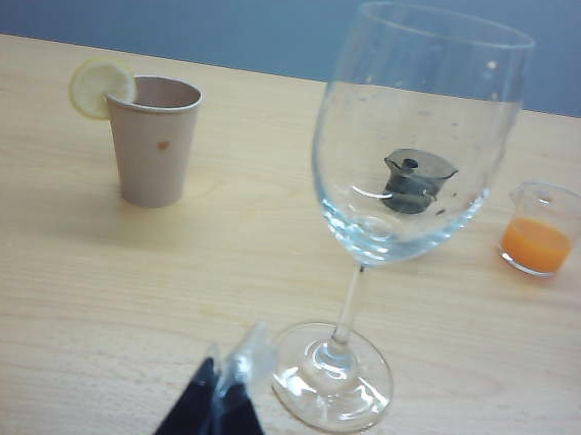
Operator: lateral offset of the lemon slice near (97, 87) from the gripper fingers? Give it in millimetres. Roughly is fine.
Robot: left by 115
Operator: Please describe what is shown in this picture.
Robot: The picture shows a wooden tabletop holding a paper cup with a lemon slice on its rim, an empty wine glass, a small dark object behind the glass, and a small clear container of orange liquid, with the tip of a gripper visible at the bottom edge.
Operator: Are my finger tips less than 200 millimeters off from the beige cup near (155, 141)?
Robot: No.
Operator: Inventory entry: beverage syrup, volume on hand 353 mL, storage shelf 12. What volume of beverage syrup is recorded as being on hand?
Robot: 353 mL
Operator: Which way to the goblet near (418, 150) from the tool tip, left or right?
Robot: right
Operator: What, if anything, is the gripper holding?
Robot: Nothing appears to be held.
Operator: Report the distance the lemon slice near (97, 87) lies ahead of the fingertips along the gripper's heading. Give it in millimetres. Roughly is fine.
Robot: 268
